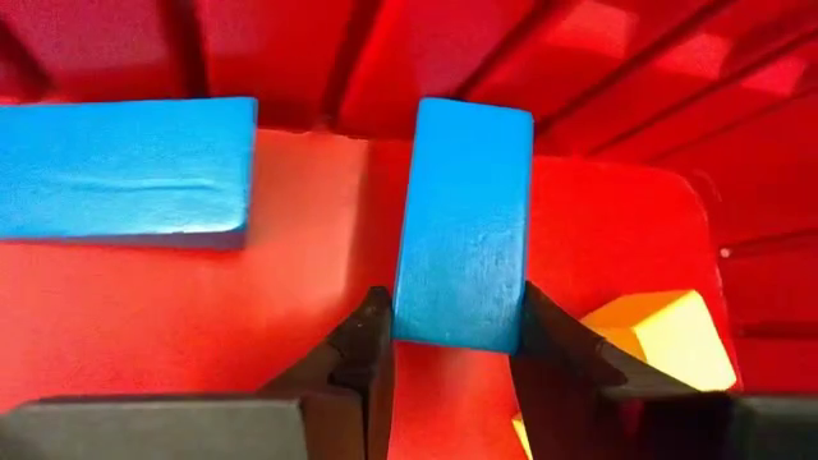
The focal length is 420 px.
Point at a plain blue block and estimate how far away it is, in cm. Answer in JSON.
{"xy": [462, 263], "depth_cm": 9.3}
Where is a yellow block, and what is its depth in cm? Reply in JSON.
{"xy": [655, 323], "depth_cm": 11.5}
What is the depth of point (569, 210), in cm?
15.5
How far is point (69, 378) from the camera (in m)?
0.095
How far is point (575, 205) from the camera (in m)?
0.157
